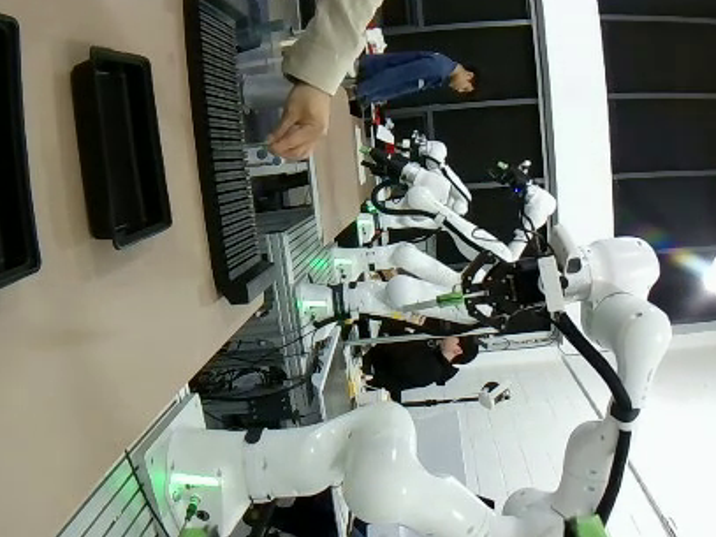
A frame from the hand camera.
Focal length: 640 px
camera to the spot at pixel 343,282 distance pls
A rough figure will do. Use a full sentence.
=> The depth of the spot at pixel 343,282 is 228 cm.
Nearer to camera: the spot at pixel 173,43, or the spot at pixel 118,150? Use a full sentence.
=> Of the spot at pixel 173,43 and the spot at pixel 118,150, nearest the camera position is the spot at pixel 118,150.
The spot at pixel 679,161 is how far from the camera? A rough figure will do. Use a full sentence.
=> Measured from the camera, the spot at pixel 679,161 is 536 cm away.
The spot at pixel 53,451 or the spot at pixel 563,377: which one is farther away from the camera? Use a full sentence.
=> Of the spot at pixel 53,451 and the spot at pixel 563,377, the more remote from the camera is the spot at pixel 563,377.
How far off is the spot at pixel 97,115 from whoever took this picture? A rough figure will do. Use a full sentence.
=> The distance between the lens and the spot at pixel 97,115 is 54 cm.
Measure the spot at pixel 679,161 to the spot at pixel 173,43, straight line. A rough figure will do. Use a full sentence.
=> distance from the spot at pixel 679,161 to the spot at pixel 173,43 is roughly 564 cm
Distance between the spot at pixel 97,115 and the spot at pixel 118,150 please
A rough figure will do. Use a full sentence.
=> The straight-line distance between the spot at pixel 97,115 and the spot at pixel 118,150 is 9 cm.
